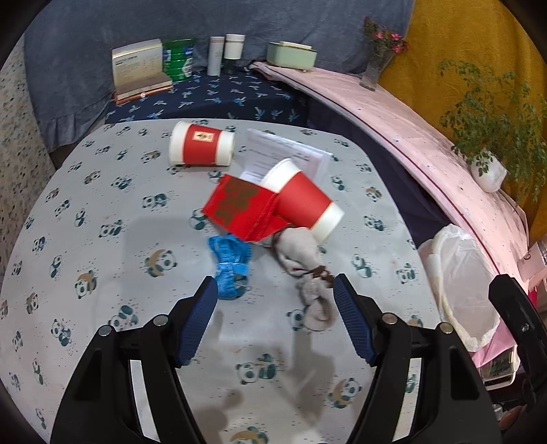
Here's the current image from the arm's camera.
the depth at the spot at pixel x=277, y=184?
20.6 centimetres.
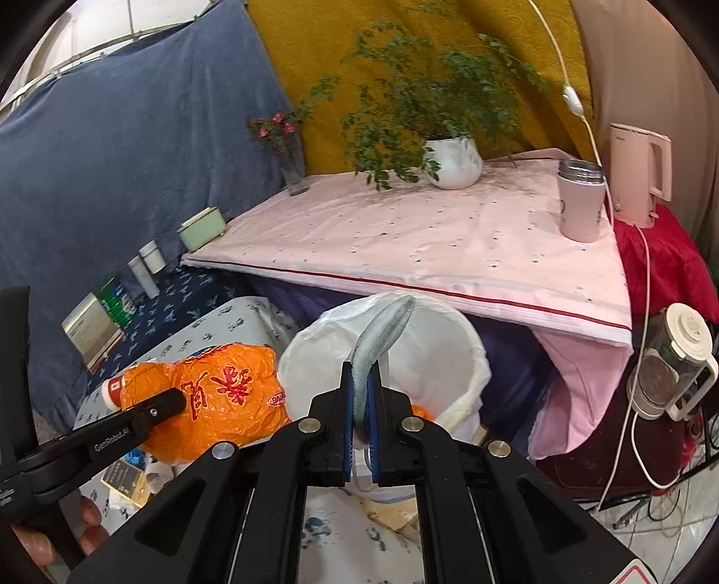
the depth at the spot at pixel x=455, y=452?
6.4 centimetres.
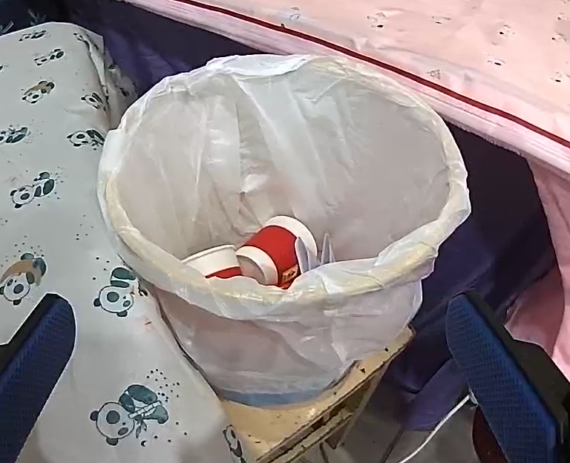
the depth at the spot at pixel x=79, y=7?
79.9 centimetres.
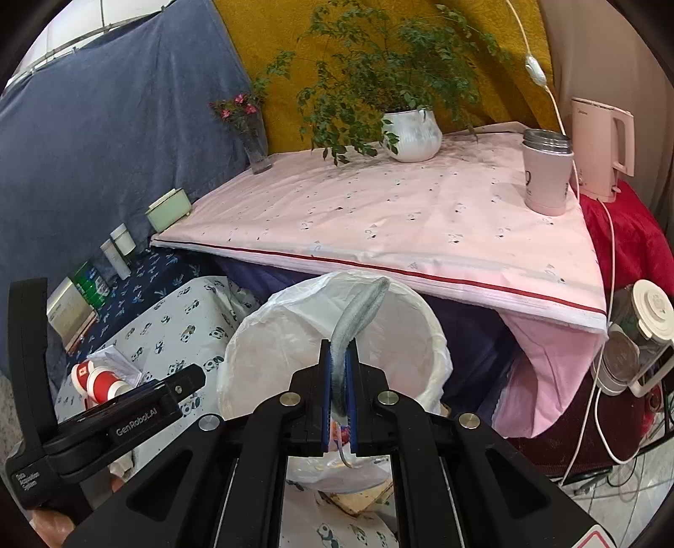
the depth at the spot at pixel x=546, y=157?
24.3 centimetres.
